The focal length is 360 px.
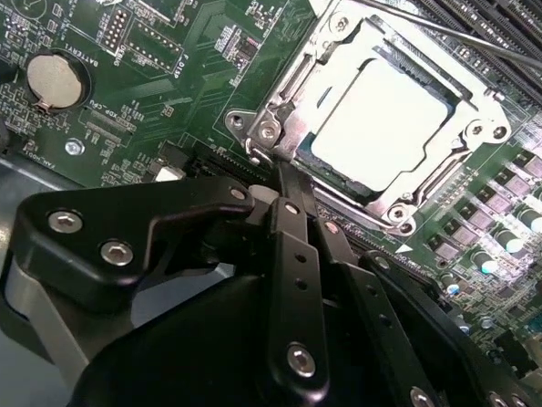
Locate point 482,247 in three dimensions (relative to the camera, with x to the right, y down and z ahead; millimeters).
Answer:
(106, 22, 182)

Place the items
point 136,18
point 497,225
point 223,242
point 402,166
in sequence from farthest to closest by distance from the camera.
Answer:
point 497,225, point 402,166, point 136,18, point 223,242

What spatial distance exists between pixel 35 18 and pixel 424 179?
0.544 ft

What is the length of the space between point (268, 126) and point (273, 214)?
4.7cm

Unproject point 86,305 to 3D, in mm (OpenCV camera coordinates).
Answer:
(-35, 19, 67)

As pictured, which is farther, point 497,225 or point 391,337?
point 497,225

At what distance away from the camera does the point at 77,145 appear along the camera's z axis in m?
0.150

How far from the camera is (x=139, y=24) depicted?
13.1 centimetres

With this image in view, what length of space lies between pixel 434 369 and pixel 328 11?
118 mm

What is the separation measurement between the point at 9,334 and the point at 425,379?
0.291 feet

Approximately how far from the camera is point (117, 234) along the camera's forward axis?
0.243 feet

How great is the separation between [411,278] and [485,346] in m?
0.079

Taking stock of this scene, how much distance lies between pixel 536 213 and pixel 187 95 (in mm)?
165

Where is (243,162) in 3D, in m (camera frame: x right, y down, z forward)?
(-0.012, -0.018, 0.158)

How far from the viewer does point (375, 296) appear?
0.305 ft

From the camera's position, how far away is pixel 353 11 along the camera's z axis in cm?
12.7

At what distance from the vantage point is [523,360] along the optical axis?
0.197m

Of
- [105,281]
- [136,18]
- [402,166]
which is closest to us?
[105,281]

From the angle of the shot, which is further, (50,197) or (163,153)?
(163,153)

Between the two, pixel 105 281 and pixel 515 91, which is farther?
pixel 515 91

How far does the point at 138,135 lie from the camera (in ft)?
0.495

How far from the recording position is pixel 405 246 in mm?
181

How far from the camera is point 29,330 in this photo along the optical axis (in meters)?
0.074
